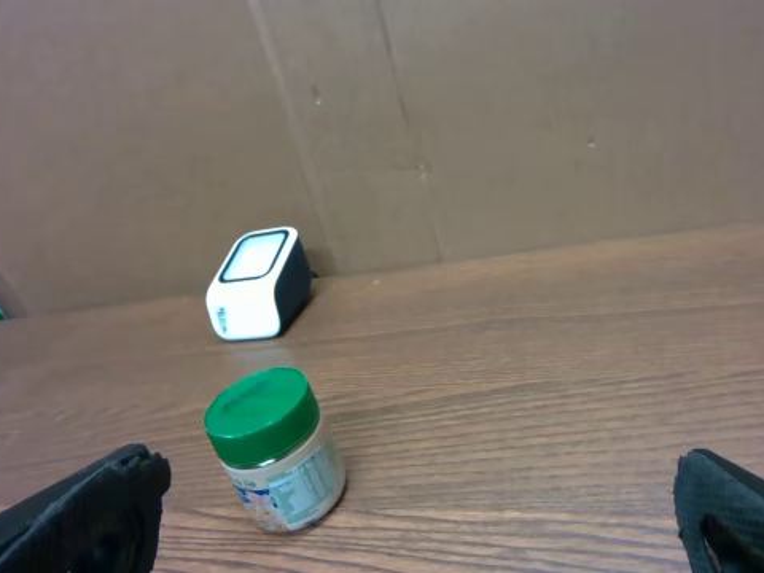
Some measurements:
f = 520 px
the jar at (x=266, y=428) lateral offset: 9.3cm to the left
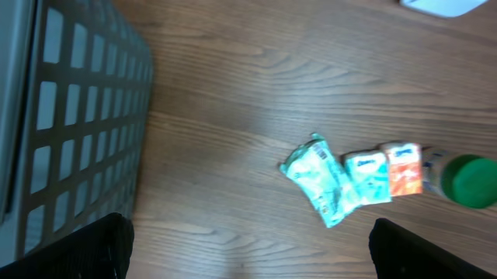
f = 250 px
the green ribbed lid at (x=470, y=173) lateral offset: 27.1cm to the right
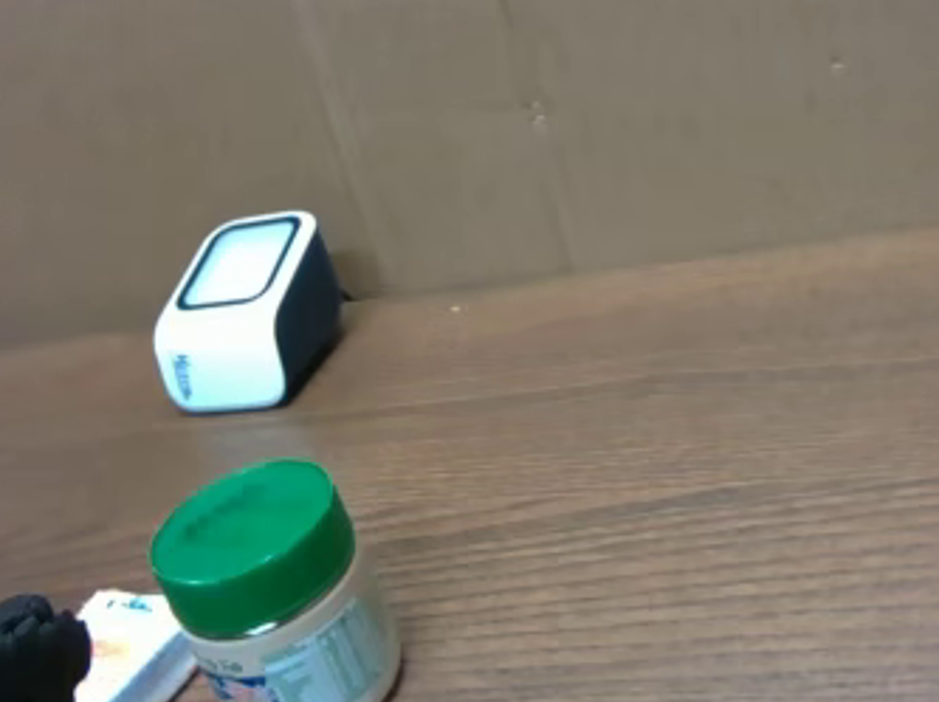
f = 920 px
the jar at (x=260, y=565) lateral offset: 9.3cm to the left
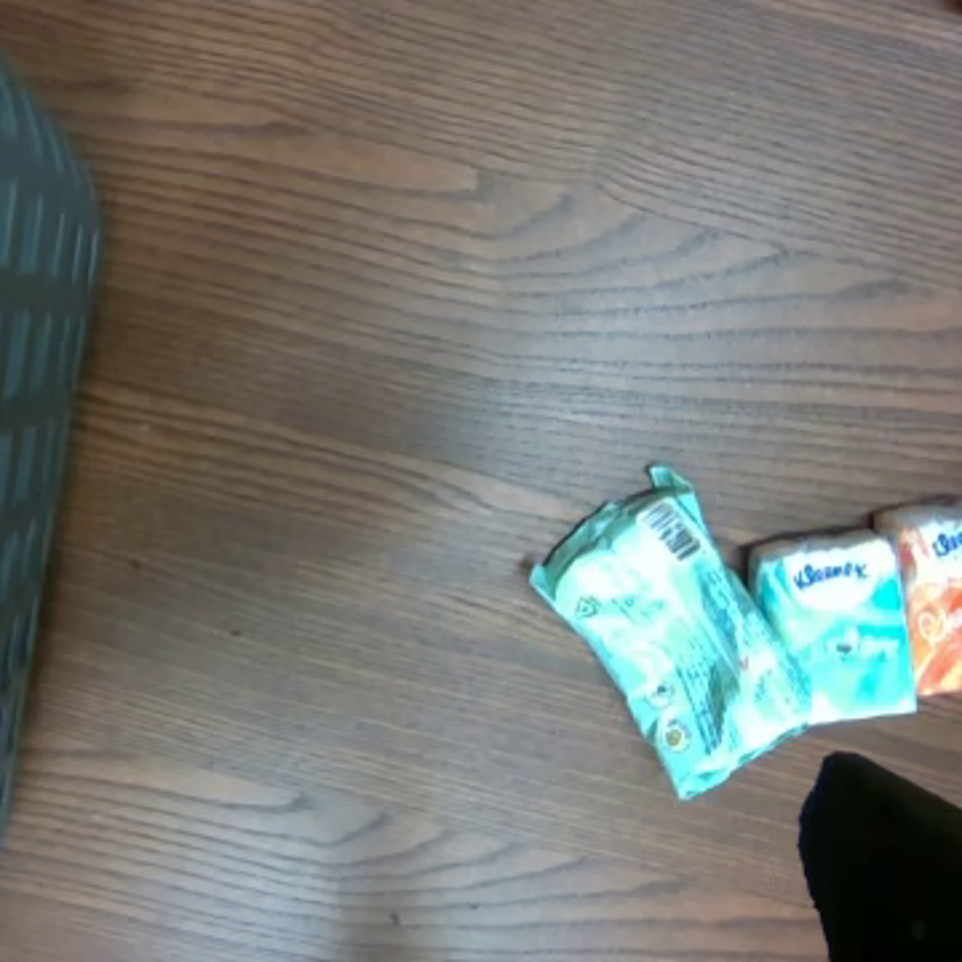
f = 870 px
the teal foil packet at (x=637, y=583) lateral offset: 10.2cm to the right
